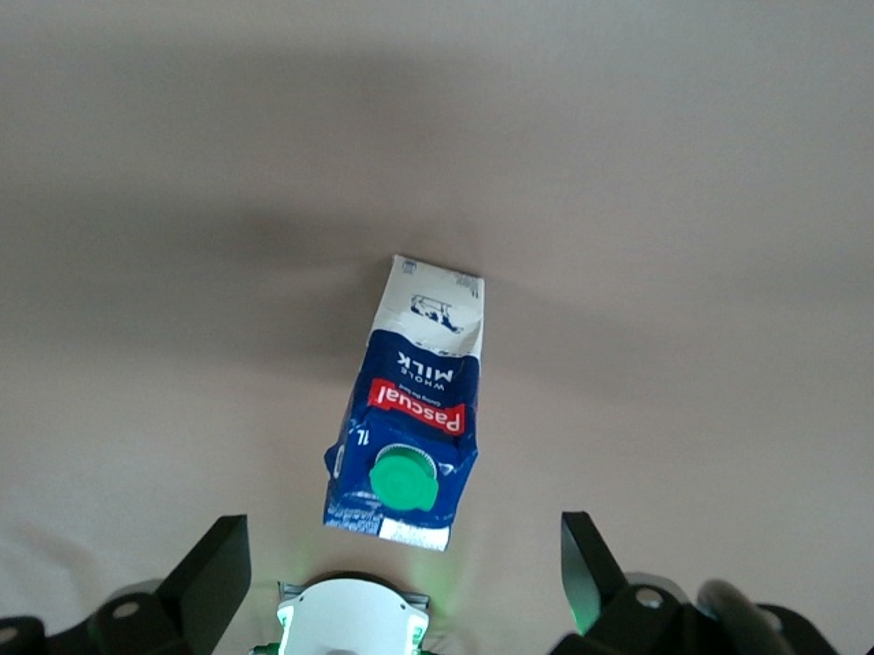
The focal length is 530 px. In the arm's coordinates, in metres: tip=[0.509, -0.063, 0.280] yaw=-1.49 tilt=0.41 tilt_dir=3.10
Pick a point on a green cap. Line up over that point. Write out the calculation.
Green cap: pixel (404, 471)
Where the gripper would land: (439, 225)
Gap right in the image ≈ -0.011 m
Gap up in the image ≈ -0.059 m
Image right, in the arm's axes = (cos(yaw), sin(yaw)) = (cos(-1.49), sin(-1.49)) = (0.081, -0.997)
Image up, in the arm's axes = (-sin(yaw), cos(yaw)) = (0.997, 0.081)
Move = gap right × image right + gap up × image up = -0.011 × (0.081, -0.997) + (-0.059) × (0.997, 0.081) = (-0.060, 0.006) m
Target = tip + move = (0.509, -0.063) + (-0.060, 0.006) = (0.449, -0.057) m
Distance to move = √((-0.060)² + 0.006²) = 0.060 m
Lined up already (within 0.02 m)? 0.060 ≥ 0.02, so no
